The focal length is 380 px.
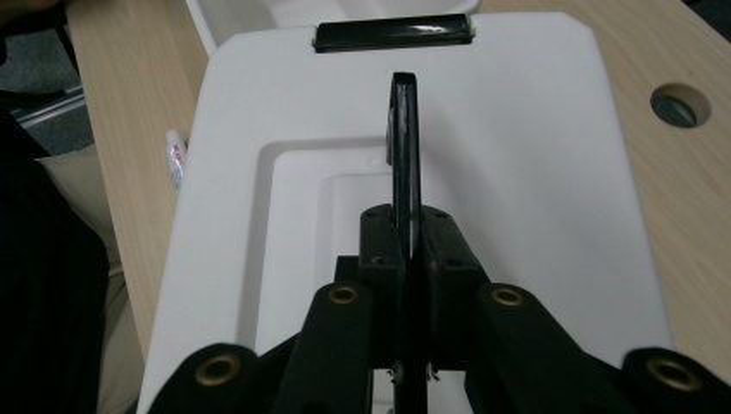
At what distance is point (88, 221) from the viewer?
1.478 feet

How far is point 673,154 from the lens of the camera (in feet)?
1.04

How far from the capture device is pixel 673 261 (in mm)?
289

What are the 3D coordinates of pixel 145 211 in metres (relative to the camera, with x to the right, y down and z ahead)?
(-0.207, 0.004, 0.352)

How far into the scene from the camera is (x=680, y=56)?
13.76 inches

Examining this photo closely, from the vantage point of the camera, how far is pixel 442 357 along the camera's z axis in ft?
0.25

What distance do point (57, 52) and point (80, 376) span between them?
5.032ft

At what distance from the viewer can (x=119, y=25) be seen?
0.44 meters

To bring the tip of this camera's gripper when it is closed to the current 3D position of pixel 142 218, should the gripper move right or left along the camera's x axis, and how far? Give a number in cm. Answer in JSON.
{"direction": "left", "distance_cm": 21.8}

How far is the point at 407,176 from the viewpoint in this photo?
9.7 cm

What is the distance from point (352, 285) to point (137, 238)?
34.1 centimetres

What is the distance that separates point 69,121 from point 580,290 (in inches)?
61.43

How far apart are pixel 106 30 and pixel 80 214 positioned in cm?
22.3

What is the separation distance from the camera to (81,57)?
431 millimetres

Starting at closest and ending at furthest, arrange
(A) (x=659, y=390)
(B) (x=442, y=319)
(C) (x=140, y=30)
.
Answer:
(A) (x=659, y=390) → (B) (x=442, y=319) → (C) (x=140, y=30)

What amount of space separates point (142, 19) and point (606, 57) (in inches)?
20.17

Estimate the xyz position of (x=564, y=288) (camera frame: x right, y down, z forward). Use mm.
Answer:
(74, 31, 139)

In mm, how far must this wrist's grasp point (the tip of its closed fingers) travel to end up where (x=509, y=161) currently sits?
82

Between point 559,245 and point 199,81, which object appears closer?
point 559,245

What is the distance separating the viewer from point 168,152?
350 millimetres

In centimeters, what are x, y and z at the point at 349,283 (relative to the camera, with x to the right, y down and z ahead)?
(-0.3, 1.5, 7.4)

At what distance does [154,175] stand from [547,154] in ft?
1.15

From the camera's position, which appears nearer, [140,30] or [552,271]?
[552,271]

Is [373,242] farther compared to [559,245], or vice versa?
[559,245]

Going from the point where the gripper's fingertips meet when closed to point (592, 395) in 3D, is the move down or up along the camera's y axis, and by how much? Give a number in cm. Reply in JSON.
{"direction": "down", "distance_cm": 1.8}

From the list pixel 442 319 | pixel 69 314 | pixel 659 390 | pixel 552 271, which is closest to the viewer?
pixel 659 390

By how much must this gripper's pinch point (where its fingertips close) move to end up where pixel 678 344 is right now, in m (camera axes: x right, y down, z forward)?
(0.218, 0.093, 0.157)
